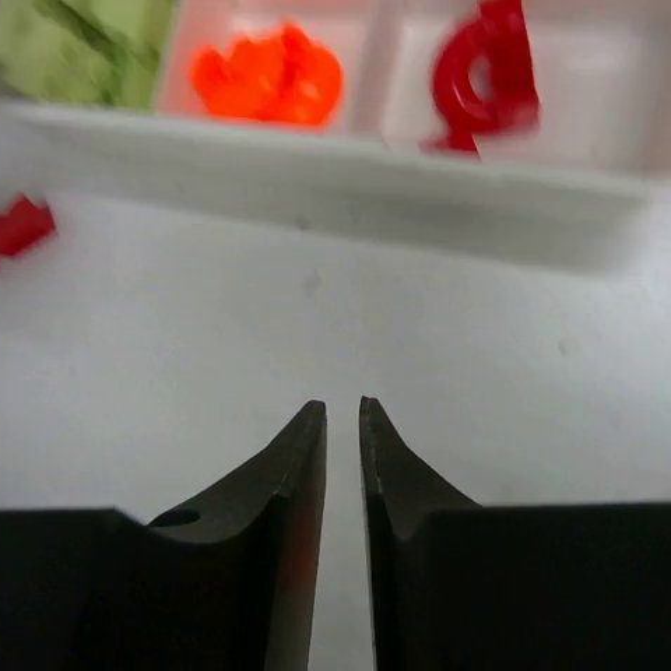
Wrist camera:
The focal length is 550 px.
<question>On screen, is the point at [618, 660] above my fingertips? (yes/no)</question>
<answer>no</answer>
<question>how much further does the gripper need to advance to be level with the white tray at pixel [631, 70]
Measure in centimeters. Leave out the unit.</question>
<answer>13.7</answer>
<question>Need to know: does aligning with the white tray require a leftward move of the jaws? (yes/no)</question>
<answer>no</answer>
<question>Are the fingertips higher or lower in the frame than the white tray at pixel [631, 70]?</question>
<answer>lower</answer>
